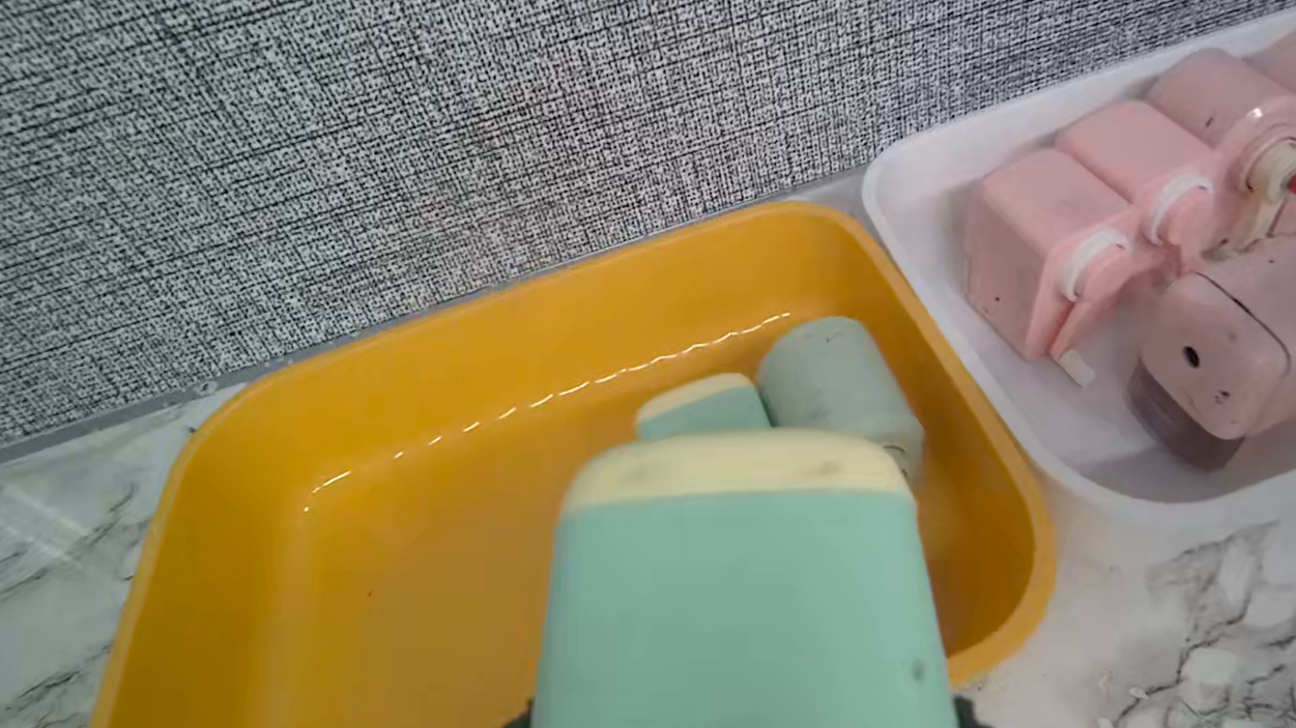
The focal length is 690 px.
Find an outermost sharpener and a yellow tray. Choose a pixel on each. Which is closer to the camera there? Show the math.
Outermost sharpener: pixel (1259, 337), depth: about 26.7 cm
Yellow tray: pixel (334, 617), depth: about 33.7 cm
Comparison: 26.7 < 33.7
Answer: outermost sharpener
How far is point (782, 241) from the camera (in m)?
0.382
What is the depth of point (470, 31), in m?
0.432
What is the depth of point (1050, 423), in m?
0.336
